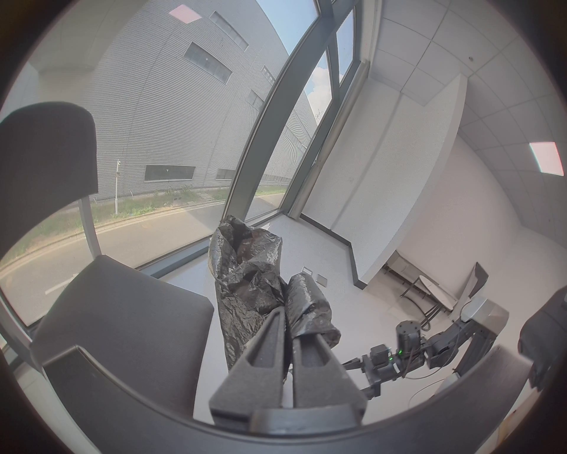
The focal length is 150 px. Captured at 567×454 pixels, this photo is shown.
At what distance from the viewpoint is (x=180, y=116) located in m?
0.461

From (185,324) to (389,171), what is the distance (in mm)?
2638

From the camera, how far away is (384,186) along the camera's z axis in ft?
6.503

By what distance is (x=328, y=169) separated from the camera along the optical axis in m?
2.317

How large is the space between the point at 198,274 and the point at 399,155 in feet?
9.014

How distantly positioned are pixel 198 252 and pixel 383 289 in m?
2.337

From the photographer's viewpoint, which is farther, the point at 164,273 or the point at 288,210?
the point at 288,210

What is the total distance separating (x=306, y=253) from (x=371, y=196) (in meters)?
1.387

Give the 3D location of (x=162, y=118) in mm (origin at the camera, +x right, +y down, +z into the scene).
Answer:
(-459, -409, 400)

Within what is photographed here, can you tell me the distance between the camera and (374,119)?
70.93 inches

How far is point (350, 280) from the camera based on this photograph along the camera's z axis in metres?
1.687

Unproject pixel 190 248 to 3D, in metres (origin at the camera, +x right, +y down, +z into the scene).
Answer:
(-0.636, 0.146, 0.936)

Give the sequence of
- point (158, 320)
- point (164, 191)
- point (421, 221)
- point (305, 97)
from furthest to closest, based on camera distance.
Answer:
point (421, 221), point (305, 97), point (164, 191), point (158, 320)

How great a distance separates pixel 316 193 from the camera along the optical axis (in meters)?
2.525

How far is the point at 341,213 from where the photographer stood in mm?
2431

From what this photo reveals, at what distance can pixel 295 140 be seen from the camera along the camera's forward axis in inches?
64.34

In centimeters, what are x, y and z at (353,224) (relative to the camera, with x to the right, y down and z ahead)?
(114.5, -4.5, 237.0)

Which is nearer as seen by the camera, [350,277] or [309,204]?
[350,277]

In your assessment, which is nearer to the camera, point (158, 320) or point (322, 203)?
point (158, 320)

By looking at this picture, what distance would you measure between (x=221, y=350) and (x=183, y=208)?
771 mm

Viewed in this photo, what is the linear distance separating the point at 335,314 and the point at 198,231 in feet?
4.066

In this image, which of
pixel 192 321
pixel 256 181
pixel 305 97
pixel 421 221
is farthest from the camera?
pixel 421 221

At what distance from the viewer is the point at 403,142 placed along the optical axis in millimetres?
1680
